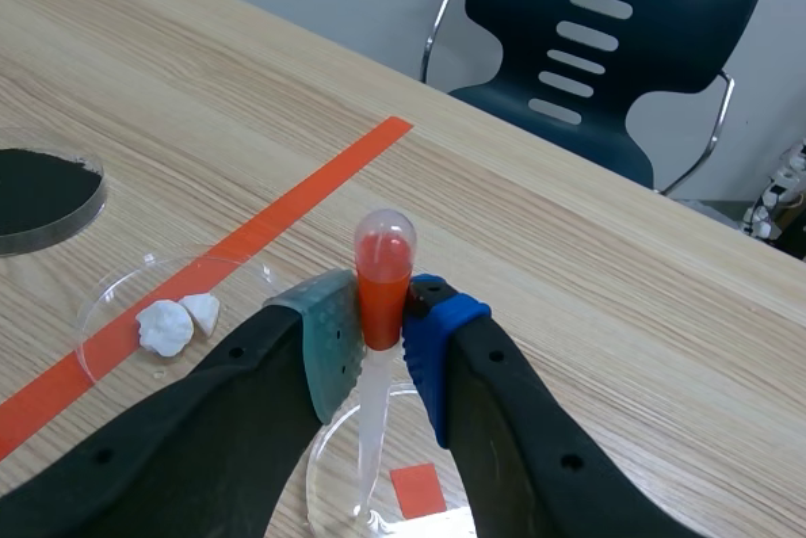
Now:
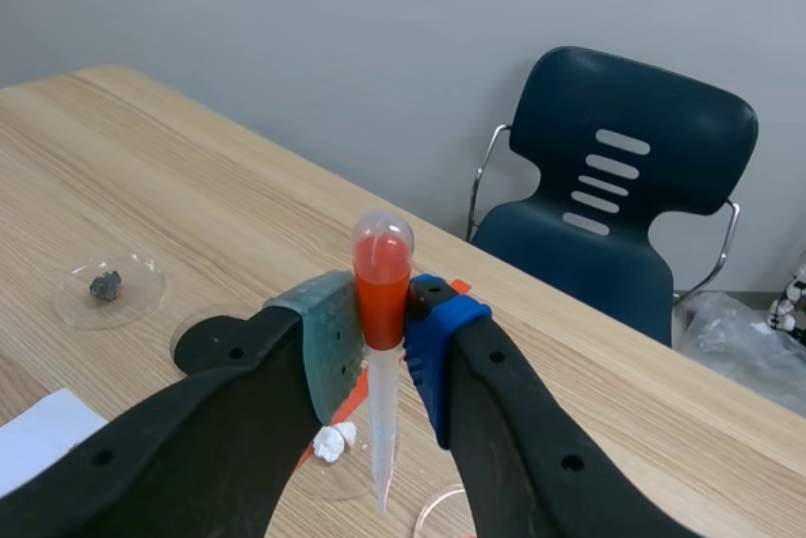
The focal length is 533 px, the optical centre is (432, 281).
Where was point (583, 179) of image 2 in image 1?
[552, 55]
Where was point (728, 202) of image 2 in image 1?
[721, 74]
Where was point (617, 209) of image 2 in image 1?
[590, 92]
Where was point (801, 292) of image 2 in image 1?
[777, 197]
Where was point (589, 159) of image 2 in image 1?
[561, 27]
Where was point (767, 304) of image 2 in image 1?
[740, 212]
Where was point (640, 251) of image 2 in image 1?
[616, 141]
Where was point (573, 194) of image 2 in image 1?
[541, 75]
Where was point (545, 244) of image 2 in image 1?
hidden
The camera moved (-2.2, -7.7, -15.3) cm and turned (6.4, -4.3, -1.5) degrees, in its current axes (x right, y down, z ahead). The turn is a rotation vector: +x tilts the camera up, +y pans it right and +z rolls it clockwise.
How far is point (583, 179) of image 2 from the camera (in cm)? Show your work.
In image 1: (552, 55)
Lens distortion: small
Corrected for the turn = (552, 55) rotated by (-6.4, 4.3, 1.5) degrees = (594, 122)
Disparity in y = 122 - 179 = -57 px
Pixels from centre = 122 - 281 = -159 px
Depth = (focal length * move down - pixels from centre * move ahead) / disparity = (533 * (-7.7) - (-159) * (-15.3)) / (-57) = (-4104.1 - 2432.7) / (-57) = -6536.8 / (-57) = 114.7 cm
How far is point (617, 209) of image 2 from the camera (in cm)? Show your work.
In image 1: (590, 92)
Lens distortion: small
Corrected for the turn = (590, 92) rotated by (-6.4, 4.3, 1.5) degrees = (633, 158)
Disparity in y = 158 - 209 = -51 px
Pixels from centre = 158 - 281 = -123 px
Depth = (focal length * move down - pixels from centre * move ahead) / disparity = (533 * (-7.7) - (-123) * (-15.3)) / (-51) = (-4104.1 - 1881.9) / (-51) = -5986 / (-51) = 117.4 cm
